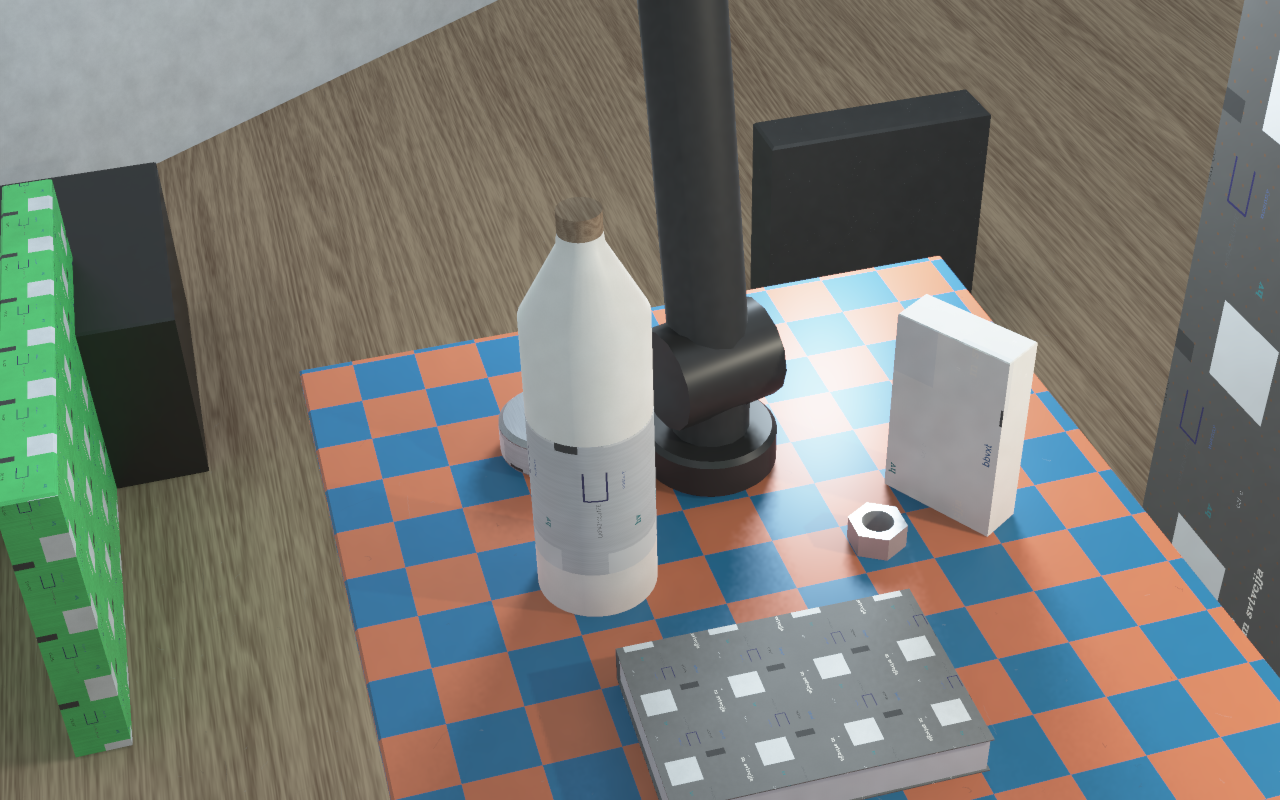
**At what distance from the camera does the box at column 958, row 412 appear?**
1.24 m

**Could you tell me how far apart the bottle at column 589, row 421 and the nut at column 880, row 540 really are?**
0.26 m

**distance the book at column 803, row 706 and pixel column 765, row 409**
0.31 m

